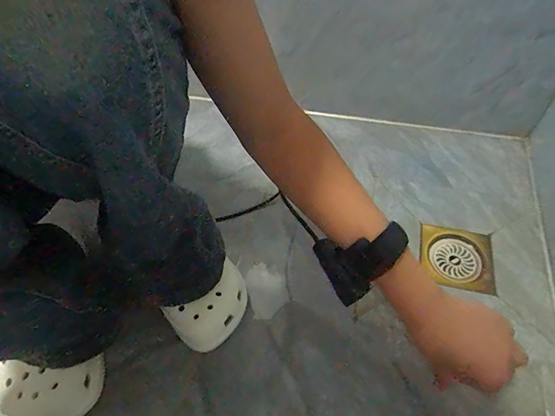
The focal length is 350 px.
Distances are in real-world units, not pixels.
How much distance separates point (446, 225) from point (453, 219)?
0.016m

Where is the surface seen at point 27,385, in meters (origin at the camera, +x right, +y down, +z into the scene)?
(-0.266, 0.190, 0.372)

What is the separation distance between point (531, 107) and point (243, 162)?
485 mm

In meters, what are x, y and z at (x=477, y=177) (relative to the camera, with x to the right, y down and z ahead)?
(0.338, -0.052, 0.589)

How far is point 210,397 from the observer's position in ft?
1.354

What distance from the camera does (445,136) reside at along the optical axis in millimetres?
644

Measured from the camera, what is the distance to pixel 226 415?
1.324 ft

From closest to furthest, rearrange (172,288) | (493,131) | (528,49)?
(172,288)
(528,49)
(493,131)

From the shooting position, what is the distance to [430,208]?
1.856 feet

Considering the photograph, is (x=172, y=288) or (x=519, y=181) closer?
(x=172, y=288)

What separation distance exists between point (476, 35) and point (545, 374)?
0.474 metres

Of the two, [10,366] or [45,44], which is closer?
[45,44]

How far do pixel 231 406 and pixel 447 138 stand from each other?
1.857 feet

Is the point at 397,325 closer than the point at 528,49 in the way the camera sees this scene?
Yes

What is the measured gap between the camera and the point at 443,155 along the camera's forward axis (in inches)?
24.45

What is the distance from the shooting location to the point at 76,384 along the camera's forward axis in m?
0.385

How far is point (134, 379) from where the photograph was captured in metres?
0.418

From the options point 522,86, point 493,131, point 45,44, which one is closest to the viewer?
point 45,44

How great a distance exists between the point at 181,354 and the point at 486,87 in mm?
630

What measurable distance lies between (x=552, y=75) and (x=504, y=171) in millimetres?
157

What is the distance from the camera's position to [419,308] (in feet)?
1.002

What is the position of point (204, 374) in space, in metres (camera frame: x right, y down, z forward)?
(-0.089, 0.203, 0.424)

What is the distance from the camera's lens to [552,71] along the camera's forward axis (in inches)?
19.74
